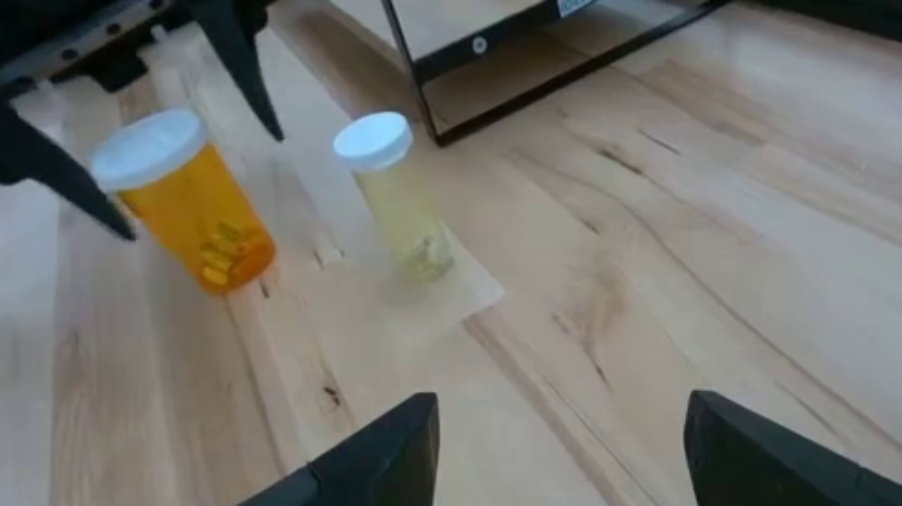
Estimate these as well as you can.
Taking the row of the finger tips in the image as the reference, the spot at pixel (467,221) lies above it.
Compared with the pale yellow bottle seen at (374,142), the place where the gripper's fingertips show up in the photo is lower.
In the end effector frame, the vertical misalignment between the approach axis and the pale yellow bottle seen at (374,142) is 0.04 metres up.
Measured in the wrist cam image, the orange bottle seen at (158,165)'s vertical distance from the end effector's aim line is 0.03 metres up.
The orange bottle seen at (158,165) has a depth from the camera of 0.22 metres.
